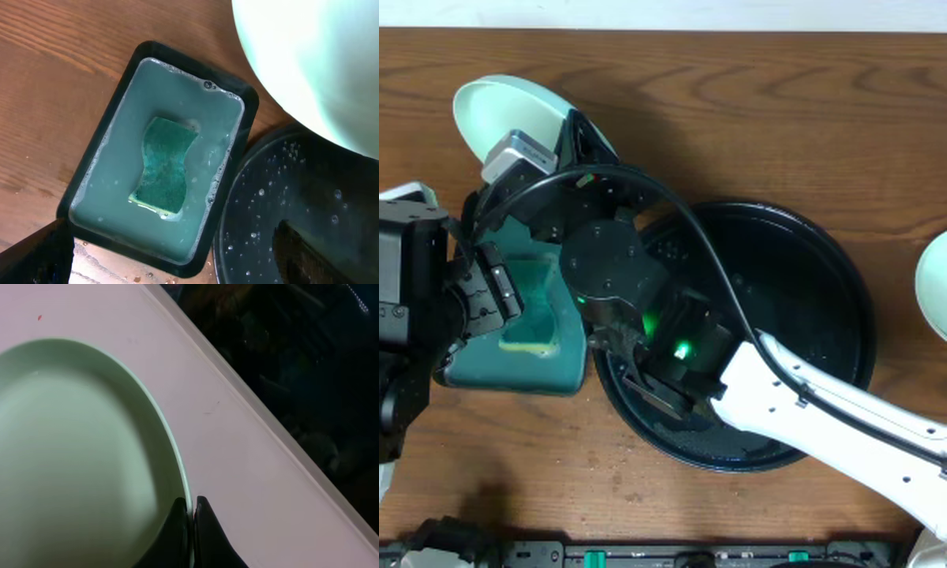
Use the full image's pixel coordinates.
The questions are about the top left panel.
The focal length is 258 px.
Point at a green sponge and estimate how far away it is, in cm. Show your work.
Position in the image: (166, 161)
Edge pixels: (157, 206), (174, 121)
Span in the image = √((174 − 157)² + (206 − 121)²) = 87 px
Real span ≈ 11.4 cm
Depth = focal length × real span ÷ span in the image = 258 × 11.4 ÷ 87 = 33.8 cm
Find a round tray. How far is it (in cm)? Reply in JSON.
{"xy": [251, 213], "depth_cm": 36.9}
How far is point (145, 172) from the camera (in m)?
0.334
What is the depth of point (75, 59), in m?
0.377
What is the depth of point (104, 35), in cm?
39.2
